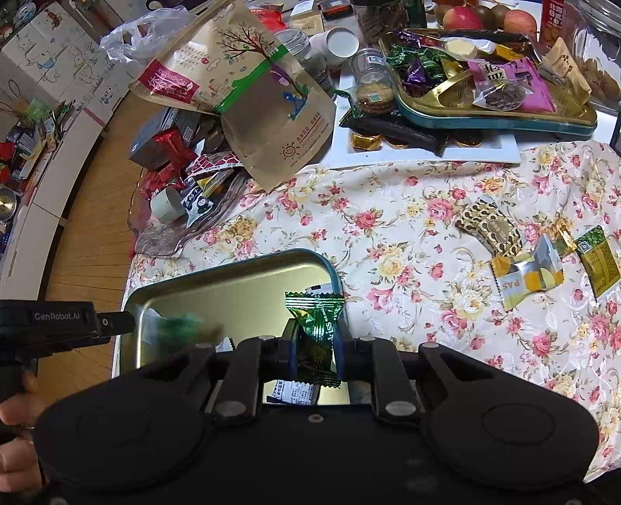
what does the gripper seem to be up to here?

it seems to be moving a shiny green wrapped candy into or out of a gold-coloured tray.

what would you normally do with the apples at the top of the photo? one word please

eat

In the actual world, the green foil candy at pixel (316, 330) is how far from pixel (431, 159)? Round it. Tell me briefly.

About 25 cm.

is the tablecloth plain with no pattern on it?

no, it has a floral pattern.

